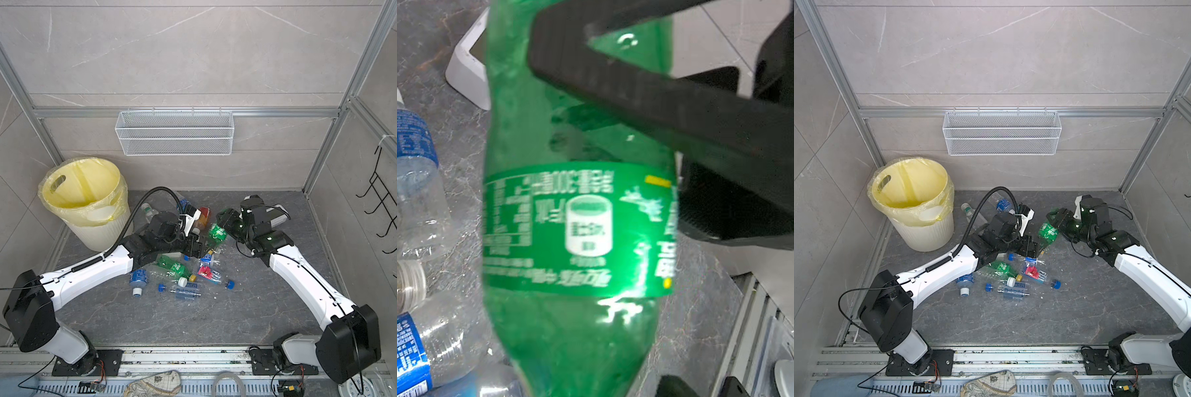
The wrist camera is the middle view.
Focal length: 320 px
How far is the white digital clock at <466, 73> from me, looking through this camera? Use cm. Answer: 37.4 cm.
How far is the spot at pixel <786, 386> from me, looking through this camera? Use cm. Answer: 53.7 cm.
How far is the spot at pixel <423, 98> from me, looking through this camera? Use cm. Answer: 35.7 cm.
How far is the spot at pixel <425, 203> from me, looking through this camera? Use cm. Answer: 24.8 cm.
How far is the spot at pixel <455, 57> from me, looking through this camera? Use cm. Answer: 36.8 cm.
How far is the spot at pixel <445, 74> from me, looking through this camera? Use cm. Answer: 39.4 cm.
